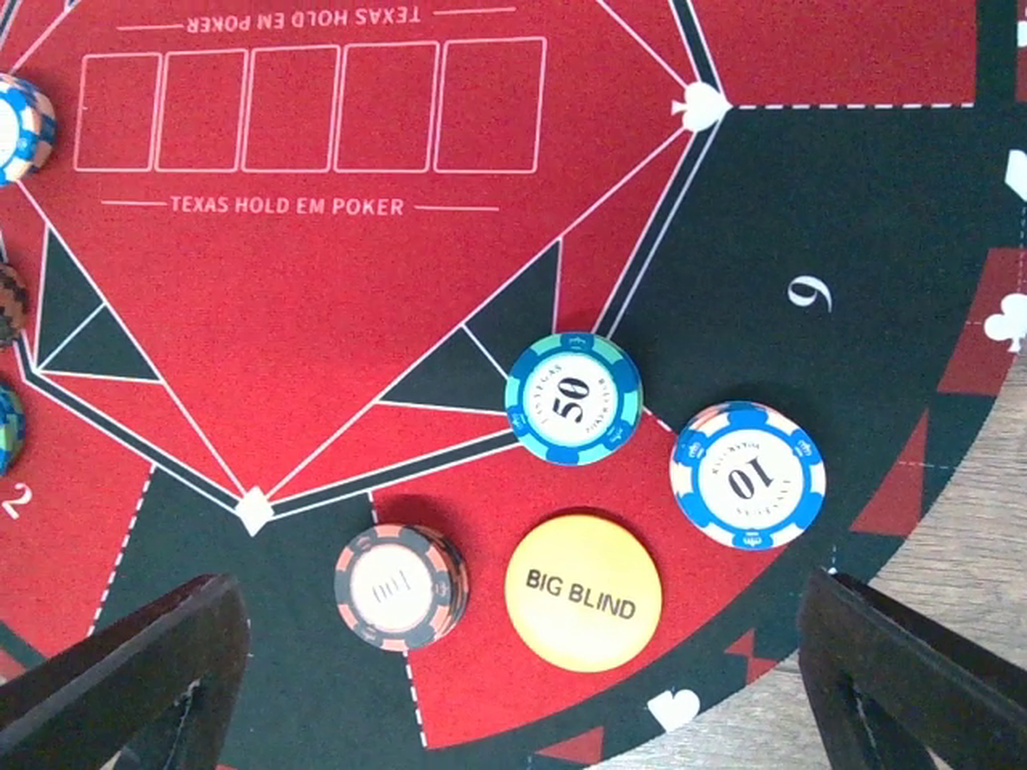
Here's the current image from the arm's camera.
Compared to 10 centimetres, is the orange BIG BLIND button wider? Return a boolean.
false

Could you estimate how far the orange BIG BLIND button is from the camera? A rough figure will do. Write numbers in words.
twenty centimetres

